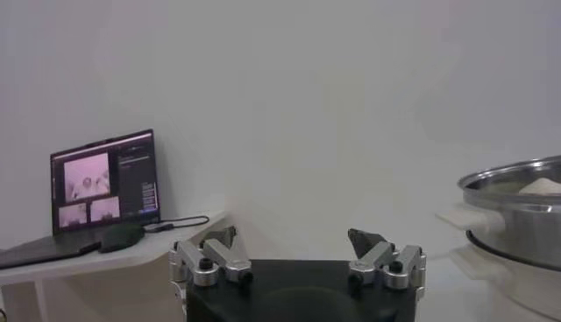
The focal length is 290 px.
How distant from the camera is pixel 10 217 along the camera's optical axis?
0.931 m

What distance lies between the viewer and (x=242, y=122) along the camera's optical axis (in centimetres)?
76.6

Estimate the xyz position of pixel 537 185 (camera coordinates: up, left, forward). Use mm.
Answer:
(-33, -373, 417)

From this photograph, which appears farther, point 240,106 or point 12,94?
point 12,94

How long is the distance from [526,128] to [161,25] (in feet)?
3.116

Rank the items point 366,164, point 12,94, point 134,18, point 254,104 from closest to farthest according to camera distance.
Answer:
point 366,164
point 254,104
point 134,18
point 12,94

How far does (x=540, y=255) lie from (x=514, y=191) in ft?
0.610

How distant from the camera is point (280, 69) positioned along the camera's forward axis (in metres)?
0.743

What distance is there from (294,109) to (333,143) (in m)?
0.129

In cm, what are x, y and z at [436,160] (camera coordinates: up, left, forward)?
(0.4, -35.8, 66.2)

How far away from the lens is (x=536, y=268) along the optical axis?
0.283m

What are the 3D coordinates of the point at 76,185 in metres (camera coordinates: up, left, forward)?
(-0.067, 0.601, 0.837)

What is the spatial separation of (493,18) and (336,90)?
1.217ft

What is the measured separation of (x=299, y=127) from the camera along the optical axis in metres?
0.733

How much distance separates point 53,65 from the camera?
2.953 feet

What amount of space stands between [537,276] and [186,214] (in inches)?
28.84

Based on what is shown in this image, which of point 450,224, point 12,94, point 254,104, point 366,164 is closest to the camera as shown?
point 450,224

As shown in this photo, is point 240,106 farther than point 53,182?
No

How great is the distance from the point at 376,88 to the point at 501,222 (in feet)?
1.489

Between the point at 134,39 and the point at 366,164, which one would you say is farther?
the point at 134,39

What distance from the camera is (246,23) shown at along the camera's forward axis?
763 mm

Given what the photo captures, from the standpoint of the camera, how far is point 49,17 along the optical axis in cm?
90.1

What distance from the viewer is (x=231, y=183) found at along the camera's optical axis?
0.772 m
